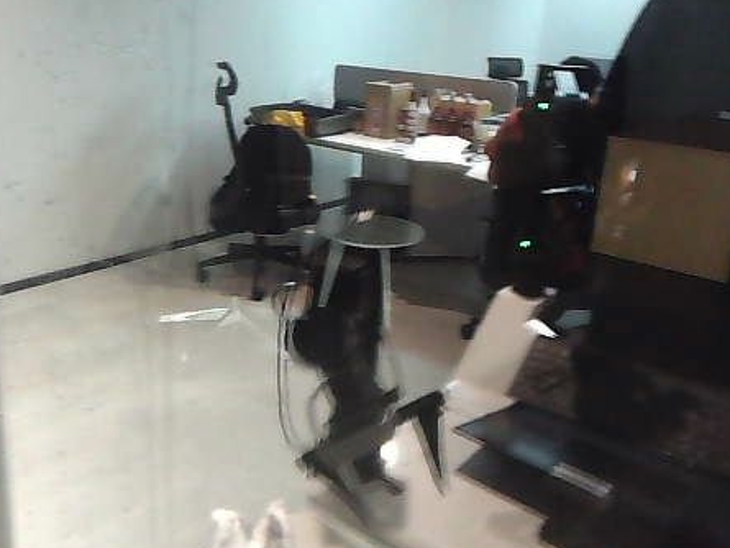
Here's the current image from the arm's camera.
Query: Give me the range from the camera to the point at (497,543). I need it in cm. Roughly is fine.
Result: Approximately 104 centimeters
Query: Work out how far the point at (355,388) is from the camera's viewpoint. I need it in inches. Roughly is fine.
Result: Approximately 44 inches
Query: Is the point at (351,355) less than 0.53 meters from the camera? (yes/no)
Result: No
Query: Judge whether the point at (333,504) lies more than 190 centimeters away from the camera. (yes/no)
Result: No
